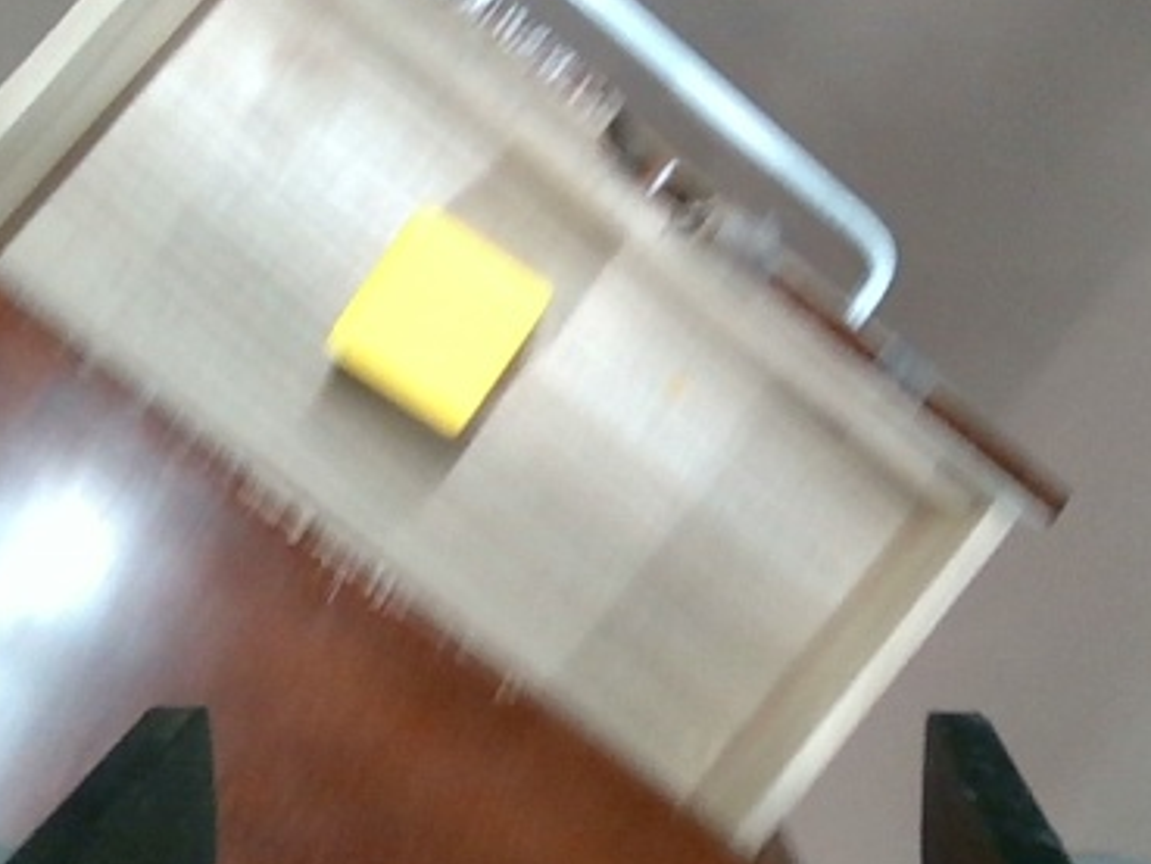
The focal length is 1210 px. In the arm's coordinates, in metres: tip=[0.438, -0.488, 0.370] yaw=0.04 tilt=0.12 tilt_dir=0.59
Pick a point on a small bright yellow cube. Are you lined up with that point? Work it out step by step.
Small bright yellow cube: pixel (450, 304)
Spot straight below the gripper: (541, 473)
Error right in the picture ~ -0.028 m
Error up in the picture ~ 0.062 m
Picture right, in the arm's axes = (cos(yaw), sin(yaw)) = (cos(0.04), sin(0.04)) = (0.999, 0.040)
Picture up, in the arm's axes = (-sin(yaw), cos(yaw)) = (-0.040, 0.999)
Move = error right * picture right + error up * picture up = -0.028 * (0.999, 0.040) + 0.062 * (-0.040, 0.999) = (-0.030, 0.061) m
Target = tip + move = (0.438, -0.488) + (-0.030, 0.061) = (0.408, -0.427) m
Length of the move = sqrt((-0.030)**2 + 0.061**2) = 0.068 m
Lined up (within 0.02 m)? 0.068 >= 0.02, so no
